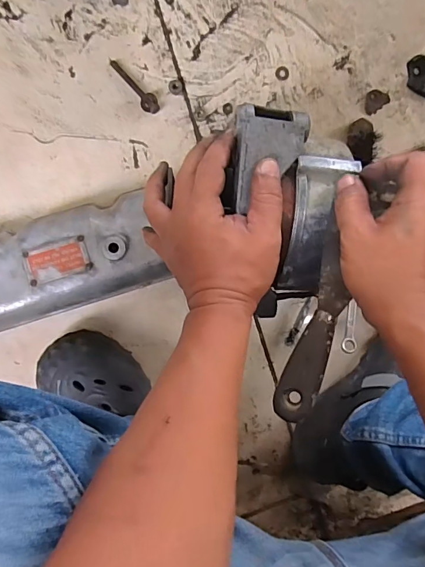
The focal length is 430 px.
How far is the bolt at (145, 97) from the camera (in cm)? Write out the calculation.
Edges: (114, 60), (153, 114)
True size ≈ 8.2 cm
Size in pixels = √((153 − 114)² + (114 − 60)²) = 67 px
Depth = focal length × true size / size in pixels = 430 × 8.2 / 67 = 52.6 cm
